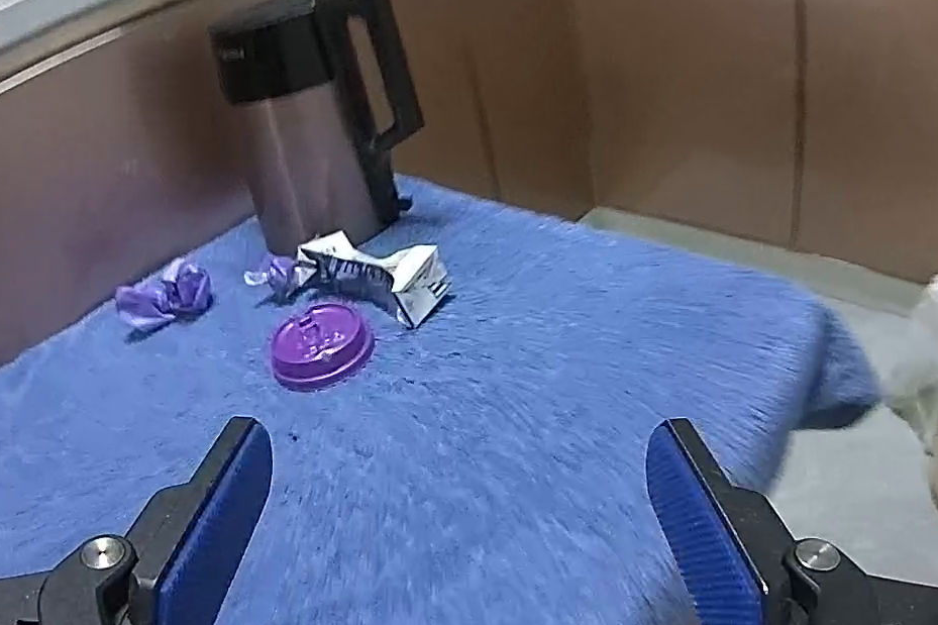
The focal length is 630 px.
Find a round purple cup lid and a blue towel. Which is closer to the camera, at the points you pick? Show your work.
Round purple cup lid: at (320, 345), depth ~ 43.8 cm
Blue towel: at (454, 592), depth ~ 27.2 cm
Compare the depths: 27.2 < 43.8
Answer: blue towel
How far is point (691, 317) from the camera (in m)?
0.412
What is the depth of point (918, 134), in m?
0.769
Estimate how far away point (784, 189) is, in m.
0.997
